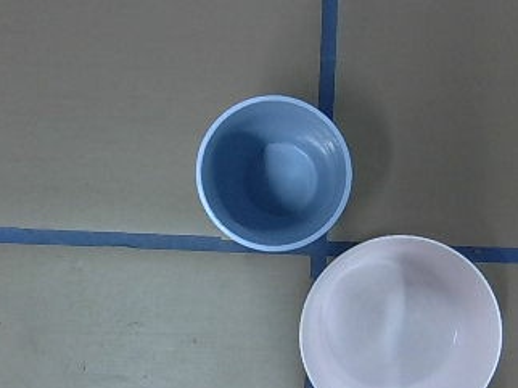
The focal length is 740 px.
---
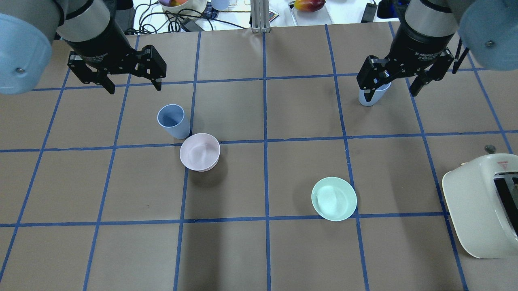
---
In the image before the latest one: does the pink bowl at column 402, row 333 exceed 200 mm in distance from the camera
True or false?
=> true
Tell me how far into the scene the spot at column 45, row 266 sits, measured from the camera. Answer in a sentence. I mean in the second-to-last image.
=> The z-distance from the camera to the spot at column 45, row 266 is 490 mm.
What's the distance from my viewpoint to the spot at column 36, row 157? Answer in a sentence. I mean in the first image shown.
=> From where the picture was taken, the spot at column 36, row 157 is about 491 mm away.
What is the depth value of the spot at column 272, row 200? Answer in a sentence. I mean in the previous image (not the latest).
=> From where the picture was taken, the spot at column 272, row 200 is about 482 mm away.
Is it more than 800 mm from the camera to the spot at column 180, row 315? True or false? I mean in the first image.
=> false
